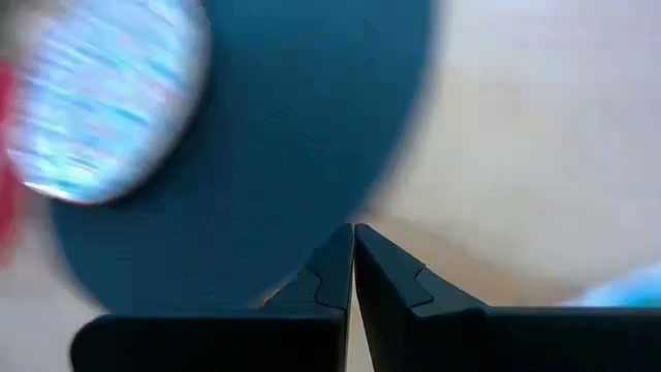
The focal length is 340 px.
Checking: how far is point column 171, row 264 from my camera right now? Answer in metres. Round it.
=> 0.23 metres
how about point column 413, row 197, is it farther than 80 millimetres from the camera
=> Yes
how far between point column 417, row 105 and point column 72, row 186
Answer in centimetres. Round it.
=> 27 centimetres
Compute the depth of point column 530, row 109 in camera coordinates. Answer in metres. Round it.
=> 0.16 metres
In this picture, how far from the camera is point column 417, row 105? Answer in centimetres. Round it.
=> 19 centimetres
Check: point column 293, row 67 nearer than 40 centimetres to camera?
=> Yes
